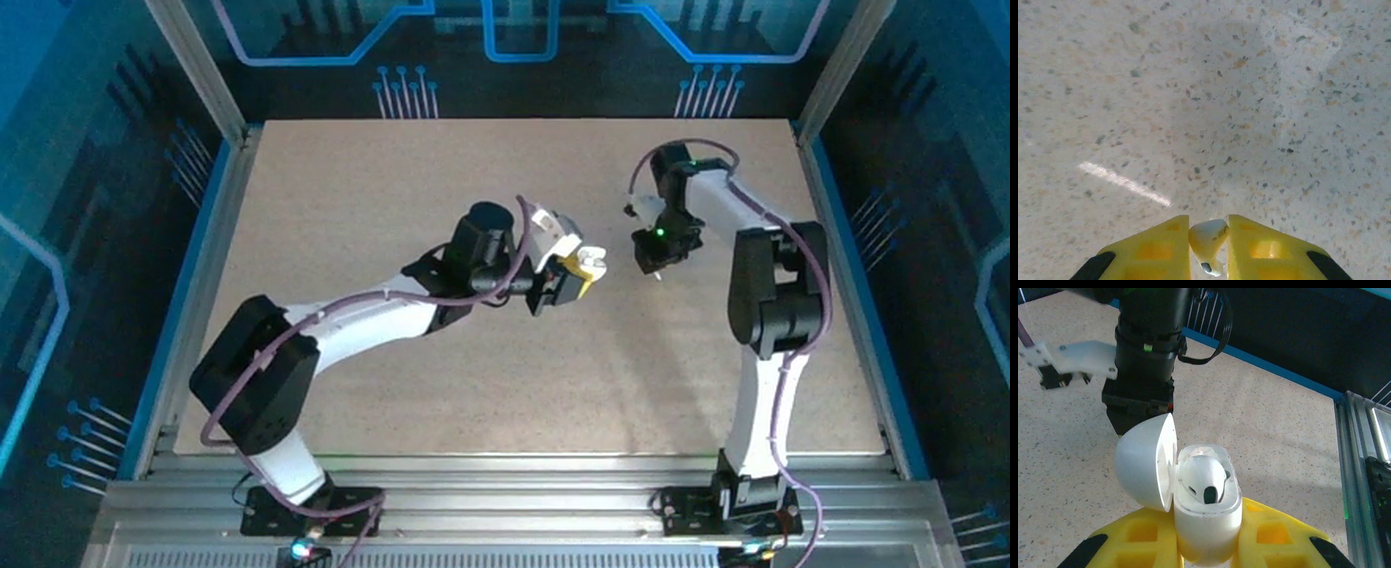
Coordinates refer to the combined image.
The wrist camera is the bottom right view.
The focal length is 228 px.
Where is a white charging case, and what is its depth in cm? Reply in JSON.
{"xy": [1207, 527], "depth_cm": 5.8}
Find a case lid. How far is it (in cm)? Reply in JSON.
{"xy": [1143, 463], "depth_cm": 5.7}
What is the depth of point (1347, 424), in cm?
49.7
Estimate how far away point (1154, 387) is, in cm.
22.2
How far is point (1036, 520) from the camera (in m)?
0.231
